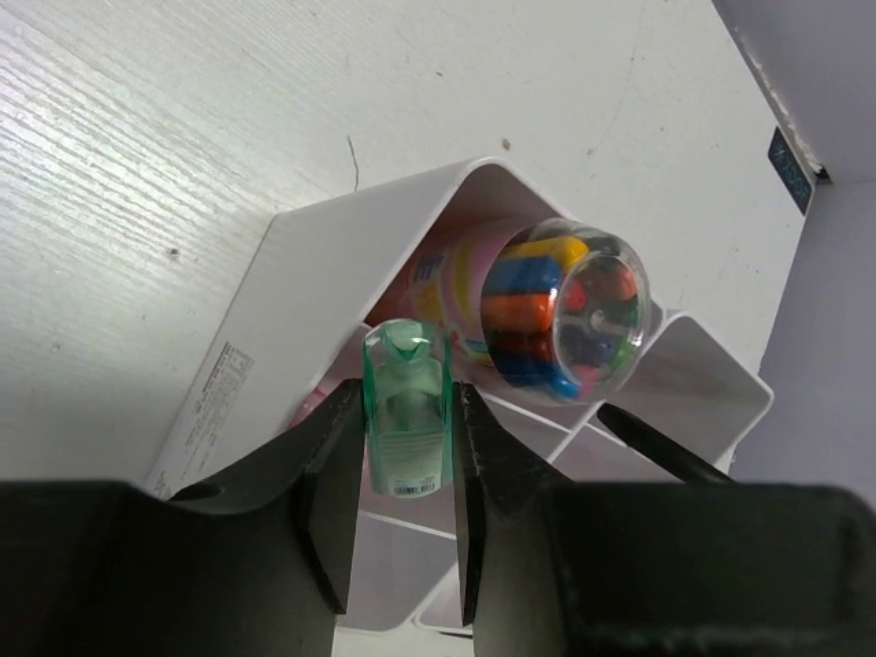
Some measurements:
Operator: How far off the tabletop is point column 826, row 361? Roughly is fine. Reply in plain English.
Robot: It's 0.03 metres up.
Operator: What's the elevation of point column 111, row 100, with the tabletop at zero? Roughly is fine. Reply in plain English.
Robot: It's 0.00 metres up.
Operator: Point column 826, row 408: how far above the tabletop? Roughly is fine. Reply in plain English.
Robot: Its height is 0.05 metres.
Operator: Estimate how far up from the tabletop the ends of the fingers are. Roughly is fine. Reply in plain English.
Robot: The drop is 0.11 metres.
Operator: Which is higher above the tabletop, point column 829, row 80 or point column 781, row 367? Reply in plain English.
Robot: It's point column 829, row 80.
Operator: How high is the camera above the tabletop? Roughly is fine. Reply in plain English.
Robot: It's 0.23 metres up.
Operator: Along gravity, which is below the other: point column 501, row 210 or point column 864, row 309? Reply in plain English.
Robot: Point column 864, row 309 is lower.
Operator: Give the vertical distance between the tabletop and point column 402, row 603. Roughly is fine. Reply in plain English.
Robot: It's 0.07 metres up.
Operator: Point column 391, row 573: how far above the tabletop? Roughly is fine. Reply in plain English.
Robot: Its height is 0.06 metres.
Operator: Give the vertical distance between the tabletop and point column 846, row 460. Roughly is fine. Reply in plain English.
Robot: Its height is 0.07 metres.
